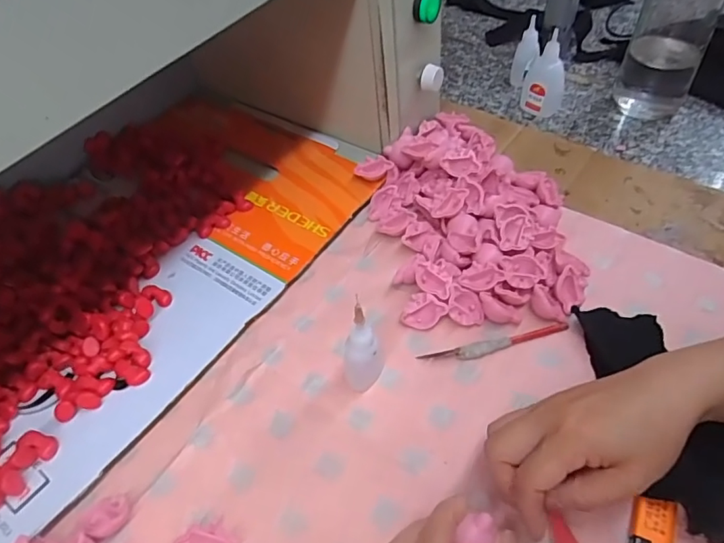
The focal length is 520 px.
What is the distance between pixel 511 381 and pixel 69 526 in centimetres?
32.3

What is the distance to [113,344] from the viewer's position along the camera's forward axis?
0.400 m

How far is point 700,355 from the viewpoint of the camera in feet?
1.071

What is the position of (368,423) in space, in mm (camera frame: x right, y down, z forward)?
(4, 110, 371)

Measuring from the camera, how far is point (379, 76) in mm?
467

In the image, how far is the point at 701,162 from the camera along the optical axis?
512mm

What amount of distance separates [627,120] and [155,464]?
1.859 feet

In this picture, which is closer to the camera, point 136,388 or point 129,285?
point 136,388

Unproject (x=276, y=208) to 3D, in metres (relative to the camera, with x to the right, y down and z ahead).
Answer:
(-0.083, -0.062, 0.503)

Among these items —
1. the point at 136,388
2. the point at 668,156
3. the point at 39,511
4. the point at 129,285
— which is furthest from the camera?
the point at 668,156

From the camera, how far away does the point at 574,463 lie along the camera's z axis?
291mm

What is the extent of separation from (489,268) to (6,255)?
42.9 cm

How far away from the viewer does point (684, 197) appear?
480mm

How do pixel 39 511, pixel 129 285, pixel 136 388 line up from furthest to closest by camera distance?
pixel 129 285 > pixel 136 388 > pixel 39 511

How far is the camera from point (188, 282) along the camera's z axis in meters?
0.455

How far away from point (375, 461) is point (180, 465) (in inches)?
5.48

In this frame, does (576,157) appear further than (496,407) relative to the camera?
Yes

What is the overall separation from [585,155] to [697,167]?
10.5 centimetres

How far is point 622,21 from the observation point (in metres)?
0.681

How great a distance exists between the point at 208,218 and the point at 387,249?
0.563 feet

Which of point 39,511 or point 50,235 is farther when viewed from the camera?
point 50,235

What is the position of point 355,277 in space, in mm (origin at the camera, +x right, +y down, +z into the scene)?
(-6, 5, 456)

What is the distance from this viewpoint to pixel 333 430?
36.9 centimetres
